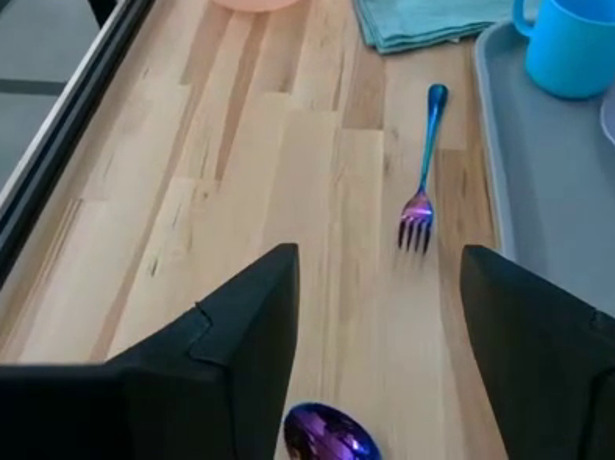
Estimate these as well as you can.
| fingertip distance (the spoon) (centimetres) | 21.0 |
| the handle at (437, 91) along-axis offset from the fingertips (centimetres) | 39.4 |
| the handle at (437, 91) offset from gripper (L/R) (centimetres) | 8.0 right |
